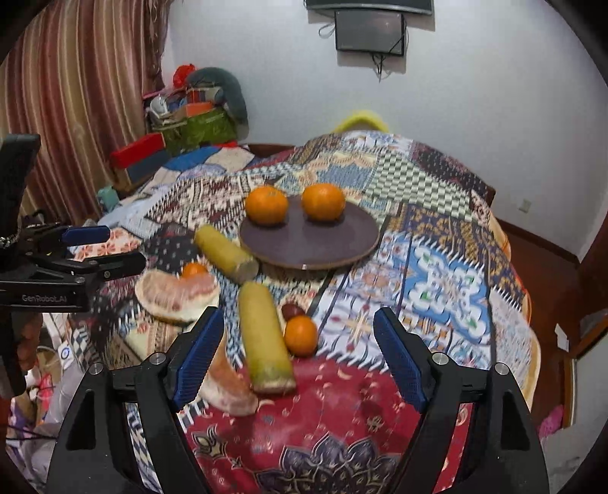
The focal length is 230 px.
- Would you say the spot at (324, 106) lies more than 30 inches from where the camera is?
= Yes
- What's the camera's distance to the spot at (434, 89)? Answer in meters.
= 0.927
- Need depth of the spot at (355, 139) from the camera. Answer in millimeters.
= 584
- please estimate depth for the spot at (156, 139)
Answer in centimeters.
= 94.0
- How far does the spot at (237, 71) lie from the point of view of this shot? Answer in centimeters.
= 131.8
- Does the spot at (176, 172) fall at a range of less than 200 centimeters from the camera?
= Yes
